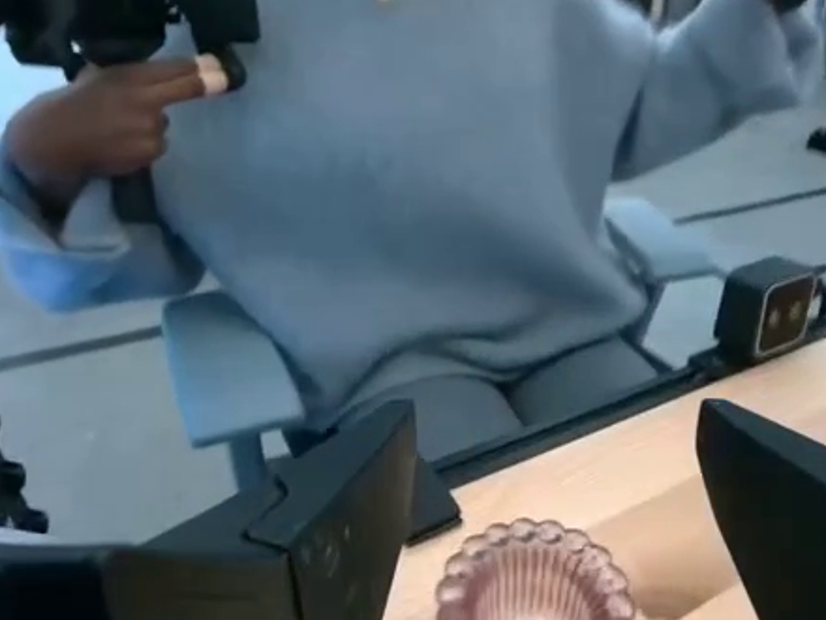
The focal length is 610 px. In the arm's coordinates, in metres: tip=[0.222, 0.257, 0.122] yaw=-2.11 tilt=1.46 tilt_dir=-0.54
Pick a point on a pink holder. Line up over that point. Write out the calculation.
Pink holder: pixel (530, 589)
Going straight down, the gripper lands at: (542, 552)
Offset right in the picture: about -0.002 m
Offset up in the picture: about -0.005 m
Picture right, in the arm's axes = (cos(yaw), sin(yaw)) = (cos(-2.11), sin(-2.11)) = (-0.513, -0.858)
Picture up, in the arm's axes = (-sin(yaw), cos(yaw)) = (0.858, -0.513)
Move = offset right * picture right + offset up * picture up = -0.002 * (-0.513, -0.858) + (-0.005) * (0.858, -0.513) = (-0.003, 0.004) m
Goal = tip + move = (0.222, 0.257) + (-0.003, 0.004) = (0.219, 0.261) m
Length of the move = sqrt((-0.003)^2 + 0.004^2) = 0.005 m
Lined up already (within 0.02 m)? 0.005 < 0.02, so yes
